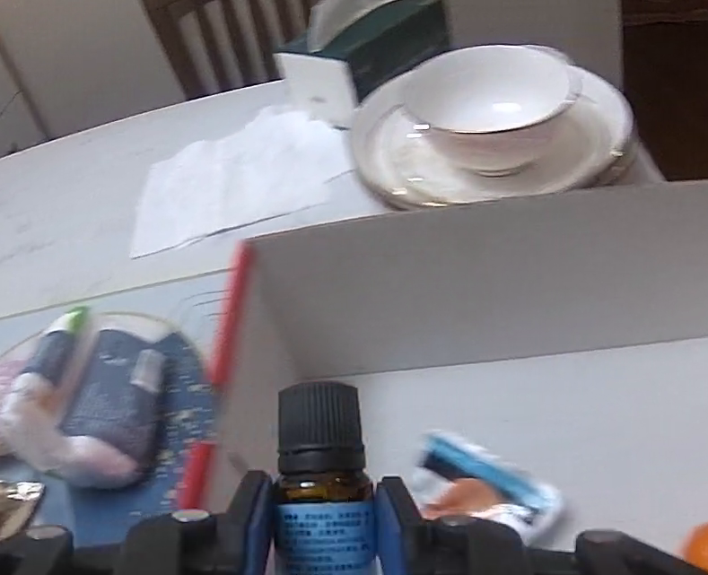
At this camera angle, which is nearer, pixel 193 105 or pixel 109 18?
pixel 193 105

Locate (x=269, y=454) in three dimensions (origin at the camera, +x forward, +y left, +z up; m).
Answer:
(0.310, 0.040, -0.079)

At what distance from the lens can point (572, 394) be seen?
0.341 metres

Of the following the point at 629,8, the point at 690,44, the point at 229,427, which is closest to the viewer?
the point at 229,427

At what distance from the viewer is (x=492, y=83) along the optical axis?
44.8 centimetres

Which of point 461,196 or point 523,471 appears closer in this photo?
point 523,471

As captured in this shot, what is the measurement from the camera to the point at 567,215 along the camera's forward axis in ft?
0.980

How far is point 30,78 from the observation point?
1.330 meters

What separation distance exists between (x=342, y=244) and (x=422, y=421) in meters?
0.106

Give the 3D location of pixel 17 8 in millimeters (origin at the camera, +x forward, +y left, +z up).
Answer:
(1208, 706, 608)

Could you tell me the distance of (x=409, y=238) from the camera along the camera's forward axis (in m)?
0.314

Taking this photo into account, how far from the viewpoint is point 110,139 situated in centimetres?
69.7

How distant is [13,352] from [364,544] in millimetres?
435

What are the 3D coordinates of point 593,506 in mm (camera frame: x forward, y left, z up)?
(293, -115, -103)

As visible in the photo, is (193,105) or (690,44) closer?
(193,105)

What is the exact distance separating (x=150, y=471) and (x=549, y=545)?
0.741 ft

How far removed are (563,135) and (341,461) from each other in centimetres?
37.2

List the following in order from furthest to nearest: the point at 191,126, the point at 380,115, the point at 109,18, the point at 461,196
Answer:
the point at 109,18 > the point at 191,126 > the point at 380,115 > the point at 461,196

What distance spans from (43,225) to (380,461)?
43.9 cm

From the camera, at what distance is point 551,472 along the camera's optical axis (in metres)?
0.312

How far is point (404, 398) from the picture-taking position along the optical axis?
363mm

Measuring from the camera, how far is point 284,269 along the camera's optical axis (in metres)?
0.330

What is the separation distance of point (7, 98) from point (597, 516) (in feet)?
4.633
